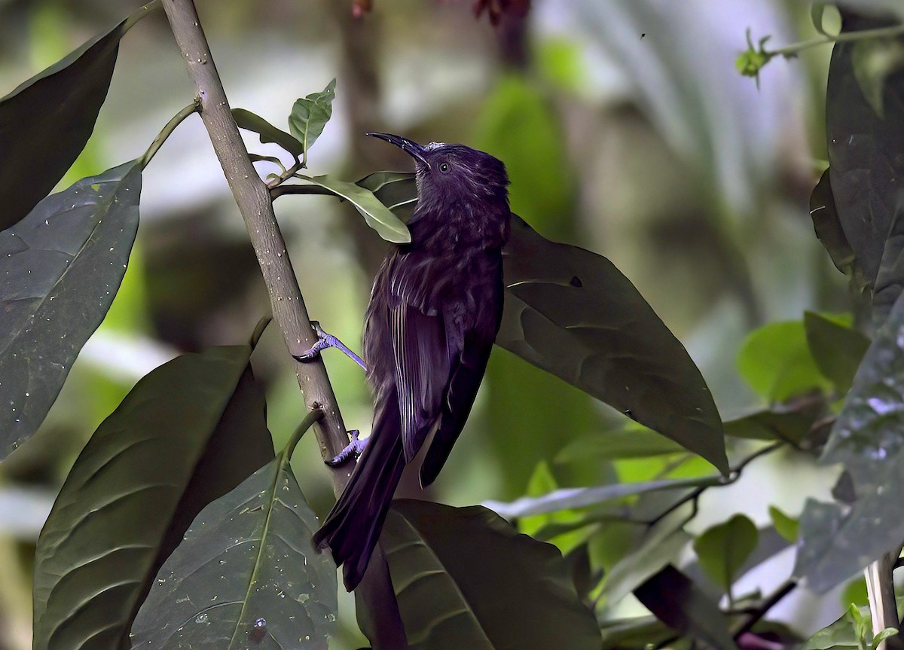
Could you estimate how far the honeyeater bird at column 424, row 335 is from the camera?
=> about 36.7 centimeters
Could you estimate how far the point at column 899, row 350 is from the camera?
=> about 29.6 centimeters
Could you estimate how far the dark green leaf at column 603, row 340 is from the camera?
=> about 39.9 centimeters
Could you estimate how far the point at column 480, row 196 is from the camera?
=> about 38.8 centimeters
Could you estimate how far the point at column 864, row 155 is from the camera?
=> about 38.0 centimeters
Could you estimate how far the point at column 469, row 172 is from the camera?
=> about 39.0 centimeters
